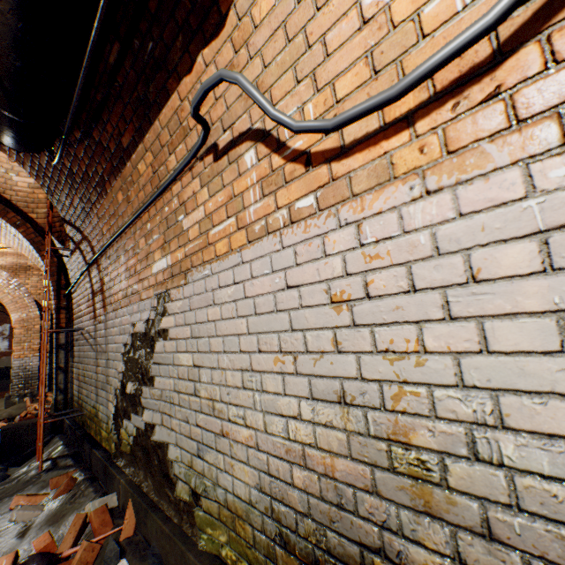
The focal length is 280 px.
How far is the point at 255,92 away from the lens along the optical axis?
3.58ft

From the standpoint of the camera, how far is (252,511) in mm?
1386

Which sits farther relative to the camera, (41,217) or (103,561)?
(41,217)

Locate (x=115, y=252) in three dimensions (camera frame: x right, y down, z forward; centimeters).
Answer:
(-187, -33, 315)

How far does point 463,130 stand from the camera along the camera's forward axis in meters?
0.78

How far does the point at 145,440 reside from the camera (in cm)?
243

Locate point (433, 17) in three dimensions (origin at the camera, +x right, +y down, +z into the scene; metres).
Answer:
(0.44, -0.77, 0.82)

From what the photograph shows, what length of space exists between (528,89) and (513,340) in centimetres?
61

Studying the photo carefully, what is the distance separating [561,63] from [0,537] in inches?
193

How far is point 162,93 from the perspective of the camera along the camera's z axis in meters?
1.88

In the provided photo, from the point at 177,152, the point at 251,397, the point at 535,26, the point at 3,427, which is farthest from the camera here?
the point at 3,427

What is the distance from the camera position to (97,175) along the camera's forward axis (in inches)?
116

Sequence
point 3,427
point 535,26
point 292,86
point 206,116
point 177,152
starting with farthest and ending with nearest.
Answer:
point 3,427
point 177,152
point 206,116
point 292,86
point 535,26

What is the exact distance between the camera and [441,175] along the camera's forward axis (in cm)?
82

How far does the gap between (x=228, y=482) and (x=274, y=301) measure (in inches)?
41.8

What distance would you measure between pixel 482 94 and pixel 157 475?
2909mm

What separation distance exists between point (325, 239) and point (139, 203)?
2070 mm

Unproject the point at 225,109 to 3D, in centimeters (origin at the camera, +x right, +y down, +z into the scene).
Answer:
(-31, -94, 154)

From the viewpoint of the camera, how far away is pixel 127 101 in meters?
2.15

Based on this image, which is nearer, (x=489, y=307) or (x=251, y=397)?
(x=489, y=307)

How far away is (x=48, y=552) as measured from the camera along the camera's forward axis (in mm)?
2021

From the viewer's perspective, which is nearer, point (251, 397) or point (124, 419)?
point (251, 397)

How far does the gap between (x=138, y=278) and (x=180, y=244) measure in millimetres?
930
